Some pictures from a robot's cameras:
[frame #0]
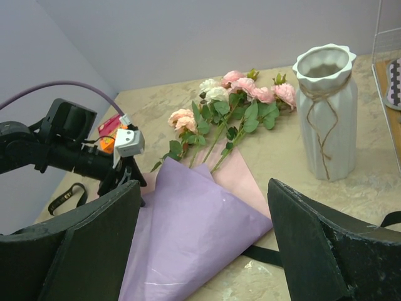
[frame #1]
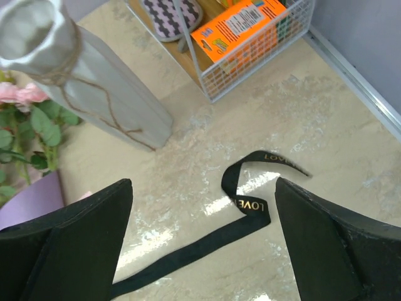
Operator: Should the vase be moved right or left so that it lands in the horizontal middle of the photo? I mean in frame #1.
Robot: right
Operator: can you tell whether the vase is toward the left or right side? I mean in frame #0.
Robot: right
